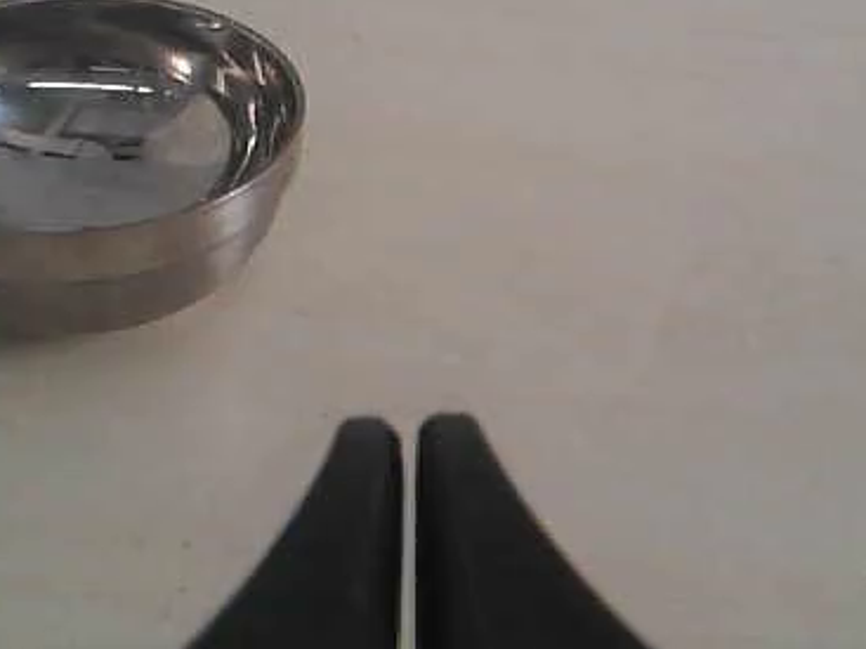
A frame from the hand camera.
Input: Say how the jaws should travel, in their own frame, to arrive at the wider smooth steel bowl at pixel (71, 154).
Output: left 123 mm, down 65 mm, forward 304 mm
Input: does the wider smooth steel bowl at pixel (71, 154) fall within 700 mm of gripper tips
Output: yes
